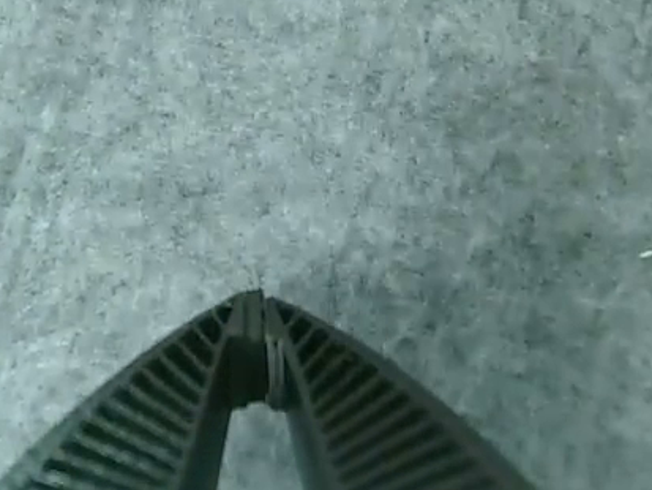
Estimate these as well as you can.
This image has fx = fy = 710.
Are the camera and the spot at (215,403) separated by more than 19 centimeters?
No.
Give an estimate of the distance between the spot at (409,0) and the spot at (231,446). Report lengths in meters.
0.119 meters.
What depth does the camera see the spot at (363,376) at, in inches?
4.2 inches.
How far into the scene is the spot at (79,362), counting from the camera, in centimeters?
15.5 centimeters.
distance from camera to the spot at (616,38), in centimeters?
18.6 centimeters.
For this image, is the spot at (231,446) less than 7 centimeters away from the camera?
No.
